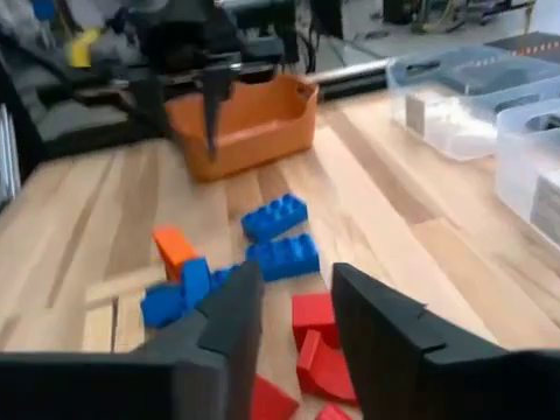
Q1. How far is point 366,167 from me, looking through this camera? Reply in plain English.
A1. Estimated at 48.3 centimeters.

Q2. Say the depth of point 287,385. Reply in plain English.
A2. Approximately 25.8 centimeters.

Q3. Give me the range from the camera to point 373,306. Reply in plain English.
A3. Looks like 7.7 centimeters.

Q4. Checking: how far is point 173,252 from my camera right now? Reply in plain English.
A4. Somewhere near 34.4 centimeters.

